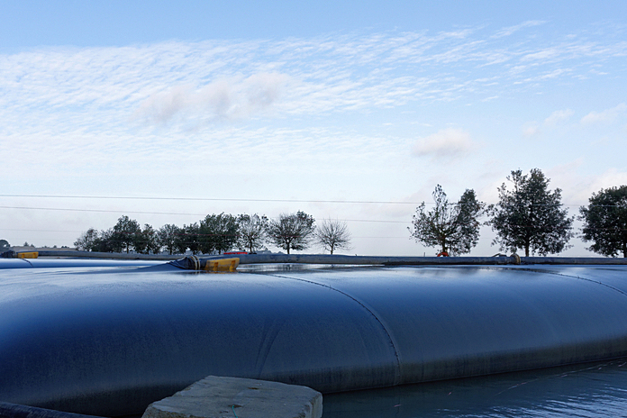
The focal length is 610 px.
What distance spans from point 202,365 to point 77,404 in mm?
699

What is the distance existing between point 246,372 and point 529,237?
38.7 meters

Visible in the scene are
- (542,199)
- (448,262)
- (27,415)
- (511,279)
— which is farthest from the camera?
(542,199)

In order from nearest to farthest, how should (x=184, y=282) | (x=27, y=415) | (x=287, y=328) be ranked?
(x=27, y=415)
(x=287, y=328)
(x=184, y=282)

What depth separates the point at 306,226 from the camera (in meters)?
42.6

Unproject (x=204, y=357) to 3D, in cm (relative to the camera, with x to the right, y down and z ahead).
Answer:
(-63, 85, 350)

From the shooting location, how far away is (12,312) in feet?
11.3

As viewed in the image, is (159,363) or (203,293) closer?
(159,363)

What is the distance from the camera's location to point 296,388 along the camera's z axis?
297cm

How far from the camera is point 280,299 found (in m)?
4.28

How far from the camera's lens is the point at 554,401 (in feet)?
12.9

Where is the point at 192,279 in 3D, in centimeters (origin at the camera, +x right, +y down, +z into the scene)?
(-98, 57, 489)

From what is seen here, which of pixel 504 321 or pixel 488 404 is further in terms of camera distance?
pixel 504 321

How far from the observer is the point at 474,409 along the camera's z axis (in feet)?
12.0

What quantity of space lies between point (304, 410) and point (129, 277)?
294 centimetres

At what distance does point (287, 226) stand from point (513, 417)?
3892 centimetres

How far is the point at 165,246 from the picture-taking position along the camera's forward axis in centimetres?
4026

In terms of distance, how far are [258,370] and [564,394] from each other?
2.03 m

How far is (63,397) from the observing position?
3.03 metres

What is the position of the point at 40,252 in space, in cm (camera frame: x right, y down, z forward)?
(-678, 110, 1479)

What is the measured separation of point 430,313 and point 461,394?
0.75 meters

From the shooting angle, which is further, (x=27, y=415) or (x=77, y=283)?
(x=77, y=283)

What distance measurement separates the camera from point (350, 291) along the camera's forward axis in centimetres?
479
